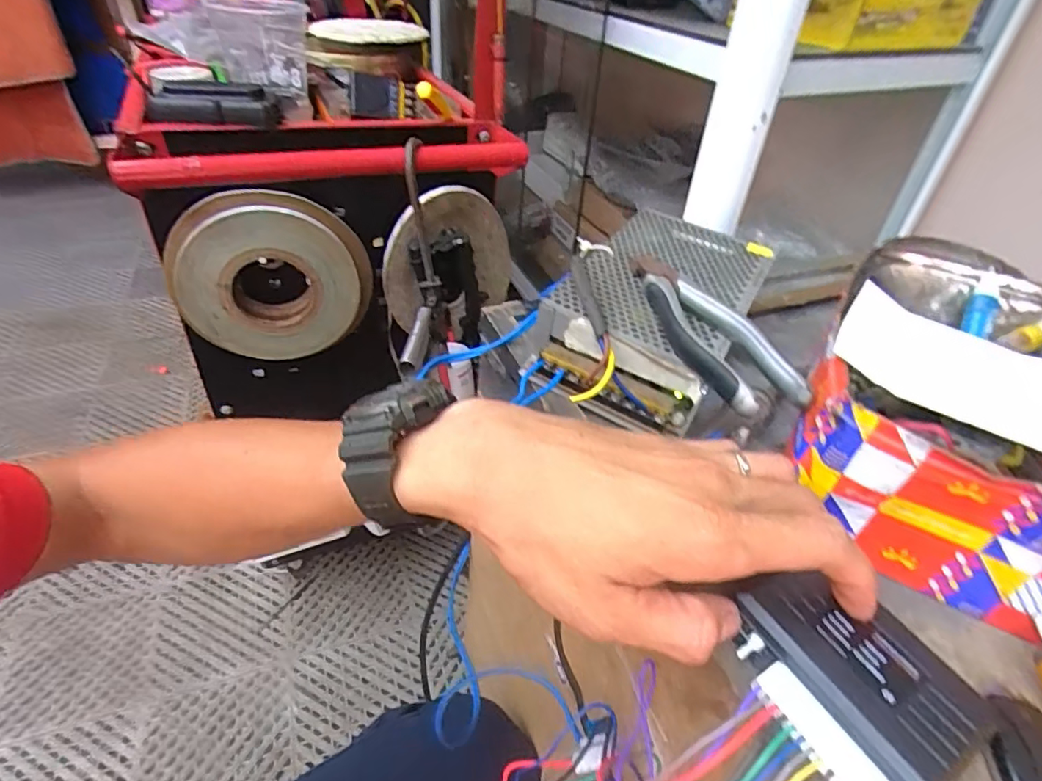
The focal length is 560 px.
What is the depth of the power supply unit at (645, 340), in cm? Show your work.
Edges: (745, 243), (652, 420)
Physical span across the view ≈ 13.9 cm
Span in pixels = √((745 − 652)² + (420 − 243)²) = 200 px
Distance = focal length × physical span ÷ span in pixels = 560 × 13.9 ÷ 200 = 38.9 cm
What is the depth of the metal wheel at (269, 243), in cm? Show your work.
Edges: (165, 275), (373, 275)
Physical span across the view ≈ 21.3 cm
Span in pixels = 373 − 165 = 208 px
Distance = focal length × physical span ÷ span in pixels = 560 × 21.3 ÷ 208 = 57.3 cm
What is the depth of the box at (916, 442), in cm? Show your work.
Edges: (936, 237), (936, 600)
Physical span across the view ≈ 20.9 cm
Span in pixels = 600 − 237 = 363 px
Distance = focal length × physical span ÷ span in pixels = 560 × 20.9 ÷ 363 = 32.2 cm
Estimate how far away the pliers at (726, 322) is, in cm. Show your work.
Edges: (642, 256), (803, 408)
Physical span across the view ≈ 13.2 cm
Span in pixels = √((803 − 642)² + (408 − 256)²) = 221 px
Distance = focal length × physical span ÷ span in pixels = 560 × 13.2 ÷ 221 = 33.4 cm
